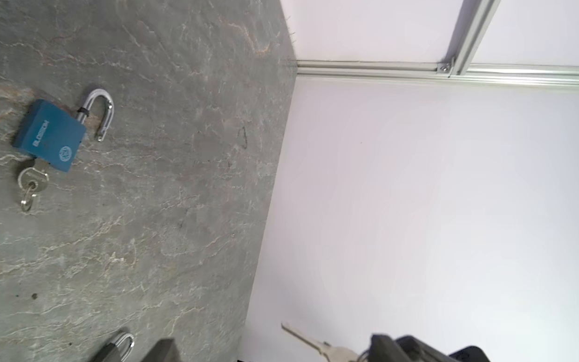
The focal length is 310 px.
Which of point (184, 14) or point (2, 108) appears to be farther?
point (184, 14)

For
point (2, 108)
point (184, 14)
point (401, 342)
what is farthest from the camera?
point (184, 14)

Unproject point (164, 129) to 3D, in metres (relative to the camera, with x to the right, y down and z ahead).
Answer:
(-0.139, -0.053, 0.337)

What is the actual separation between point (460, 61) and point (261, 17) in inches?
18.47

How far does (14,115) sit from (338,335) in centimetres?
69.2

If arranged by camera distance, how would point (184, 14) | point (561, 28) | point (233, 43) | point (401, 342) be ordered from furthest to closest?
point (561, 28) → point (233, 43) → point (184, 14) → point (401, 342)

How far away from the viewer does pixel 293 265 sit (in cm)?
75.8

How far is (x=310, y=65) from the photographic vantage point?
34.05 inches

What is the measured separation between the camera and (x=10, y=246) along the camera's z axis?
0.652 feet

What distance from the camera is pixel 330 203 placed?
77.8 cm

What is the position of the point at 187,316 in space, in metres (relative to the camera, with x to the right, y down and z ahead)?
(-0.145, 0.179, 0.437)

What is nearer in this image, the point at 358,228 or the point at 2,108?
the point at 2,108

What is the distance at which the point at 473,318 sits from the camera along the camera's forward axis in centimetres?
67.6

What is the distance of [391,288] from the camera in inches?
28.09

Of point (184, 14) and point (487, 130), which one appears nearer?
point (184, 14)

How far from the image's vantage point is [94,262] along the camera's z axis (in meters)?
0.267

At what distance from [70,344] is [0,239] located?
0.366 ft

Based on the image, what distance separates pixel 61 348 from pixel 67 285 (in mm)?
49

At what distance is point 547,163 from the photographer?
28.25 inches

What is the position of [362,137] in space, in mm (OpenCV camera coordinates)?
(181, -103, 805)

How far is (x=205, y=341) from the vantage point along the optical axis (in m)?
0.505

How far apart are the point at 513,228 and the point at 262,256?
0.551 metres

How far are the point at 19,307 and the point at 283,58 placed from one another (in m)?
0.642
